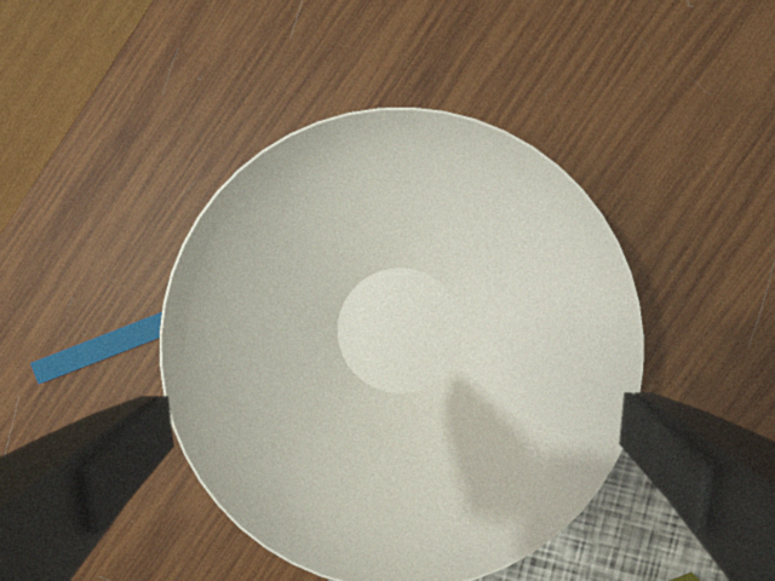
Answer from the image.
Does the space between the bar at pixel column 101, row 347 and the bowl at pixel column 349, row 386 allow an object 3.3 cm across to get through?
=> yes
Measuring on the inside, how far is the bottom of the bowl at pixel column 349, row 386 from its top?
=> 9.8 cm
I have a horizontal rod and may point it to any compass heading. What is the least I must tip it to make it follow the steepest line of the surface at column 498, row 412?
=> 49°
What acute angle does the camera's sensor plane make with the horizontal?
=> 3°
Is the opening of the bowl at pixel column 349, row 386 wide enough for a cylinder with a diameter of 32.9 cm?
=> no
